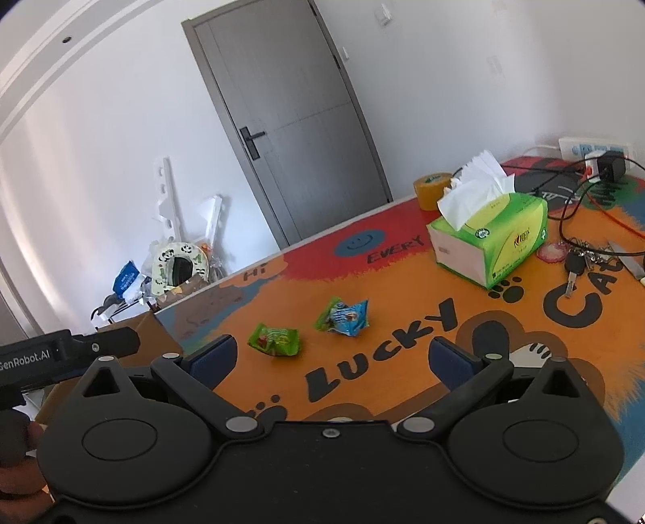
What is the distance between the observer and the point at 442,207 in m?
0.321

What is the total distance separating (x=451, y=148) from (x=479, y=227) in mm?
931

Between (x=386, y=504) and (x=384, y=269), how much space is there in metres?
0.394

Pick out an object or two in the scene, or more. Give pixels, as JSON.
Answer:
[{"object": "power strip", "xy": [597, 145]}]

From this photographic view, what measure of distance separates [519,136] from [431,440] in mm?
894

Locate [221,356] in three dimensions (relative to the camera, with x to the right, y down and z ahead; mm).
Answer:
(-45, 36, 113)

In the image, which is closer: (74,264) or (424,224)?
(424,224)

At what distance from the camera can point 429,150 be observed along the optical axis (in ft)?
4.055

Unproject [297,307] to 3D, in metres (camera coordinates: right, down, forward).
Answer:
(-0.047, 0.057, 0.422)

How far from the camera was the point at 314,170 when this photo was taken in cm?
192.9

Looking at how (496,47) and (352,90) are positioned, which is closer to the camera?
(496,47)

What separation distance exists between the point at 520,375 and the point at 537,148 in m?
0.767

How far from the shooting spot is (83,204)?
5.362 feet

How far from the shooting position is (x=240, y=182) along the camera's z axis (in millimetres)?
1854

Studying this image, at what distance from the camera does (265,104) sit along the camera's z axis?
169.8 cm

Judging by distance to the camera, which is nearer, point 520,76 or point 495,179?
point 495,179

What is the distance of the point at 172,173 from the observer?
1.729 m

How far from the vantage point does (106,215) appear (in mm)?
1711
